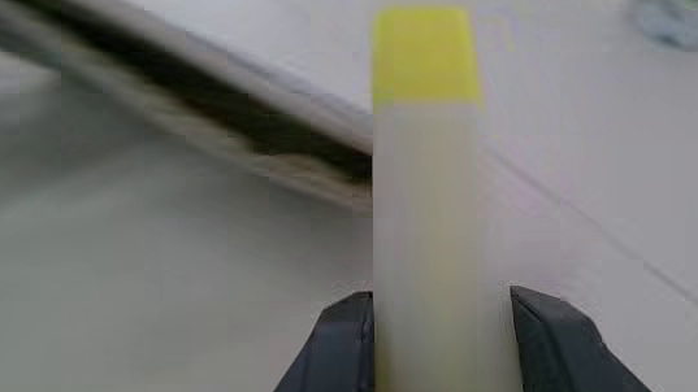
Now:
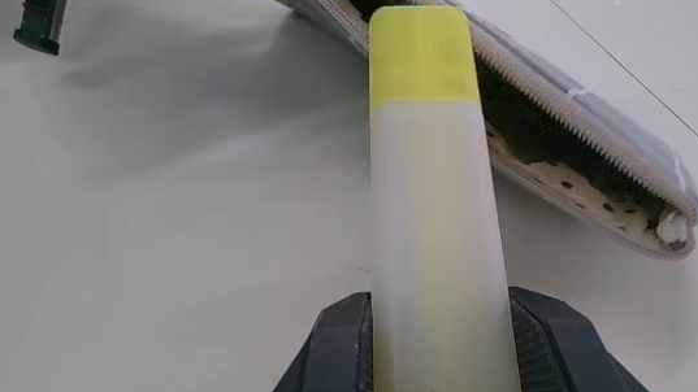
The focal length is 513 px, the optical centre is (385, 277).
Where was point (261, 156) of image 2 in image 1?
[46, 225]
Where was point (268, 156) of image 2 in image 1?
[53, 224]
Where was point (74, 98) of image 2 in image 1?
out of view
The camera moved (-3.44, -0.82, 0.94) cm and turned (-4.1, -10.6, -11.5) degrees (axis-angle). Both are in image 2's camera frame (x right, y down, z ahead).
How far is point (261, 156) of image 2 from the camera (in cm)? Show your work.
Same point in image 1: (46, 225)
Lens distortion: small
Without the rotation = (46, 225) rotated by (4.1, 10.6, 11.5) degrees = (183, 142)
Shift in x = 183 − 261 = -78 px
Pixels from centre = 183 − 385 = -202 px
Depth = (focal length × move right − pixels from centre × move ahead) ÷ shift = (513 × (-3.44) − (-202) × 0.94) ÷ (-78) = (-1764.72 − (-189.88)) ÷ (-78) = -1574.84 ÷ (-78) = 20.2 cm
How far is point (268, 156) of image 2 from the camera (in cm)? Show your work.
Same point in image 1: (53, 224)
Lens distortion: small
Without the rotation = (53, 224) rotated by (4.1, 10.6, 11.5) degrees = (189, 142)
Shift in x = 189 − 268 = -79 px
Pixels from centre = 189 − 385 = -196 px
Depth = (focal length × move right − pixels from centre × move ahead) ÷ shift = (513 × (-3.44) − (-196) × 0.94) ÷ (-79) = (-1764.72 − (-184.24)) ÷ (-79) = -1580.48 ÷ (-79) = 20.0 cm
